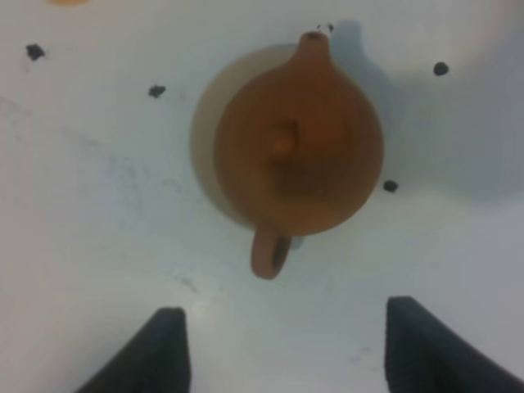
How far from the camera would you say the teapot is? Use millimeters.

~227mm

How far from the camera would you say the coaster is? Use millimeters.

~304mm

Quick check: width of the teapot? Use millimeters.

~83mm

